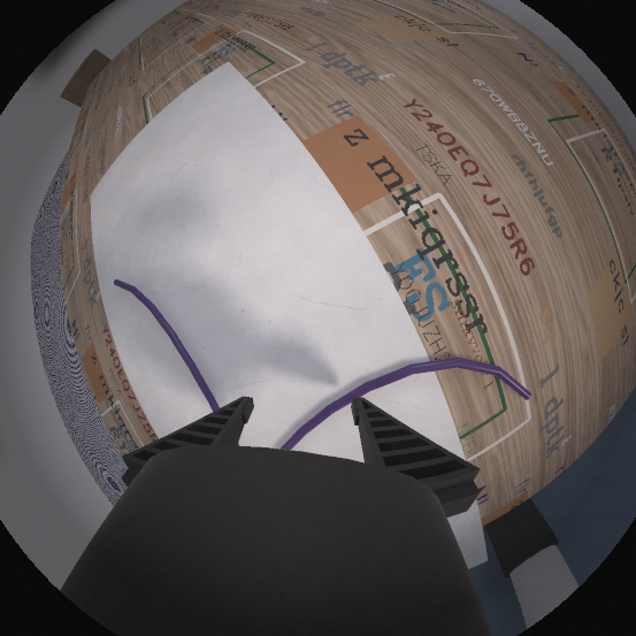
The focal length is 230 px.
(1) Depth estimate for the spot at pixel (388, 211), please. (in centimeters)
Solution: It's about 11.7 centimeters away.
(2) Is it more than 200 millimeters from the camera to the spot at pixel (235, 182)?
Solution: Nope
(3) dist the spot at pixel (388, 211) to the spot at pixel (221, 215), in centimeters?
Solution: About 10.4 centimeters apart.
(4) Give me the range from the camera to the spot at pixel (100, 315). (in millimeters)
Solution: Looks like 171 millimeters.
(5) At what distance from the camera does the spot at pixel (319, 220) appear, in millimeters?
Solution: 124 millimeters, roughly.
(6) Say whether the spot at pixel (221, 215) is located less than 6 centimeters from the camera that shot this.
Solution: Nope
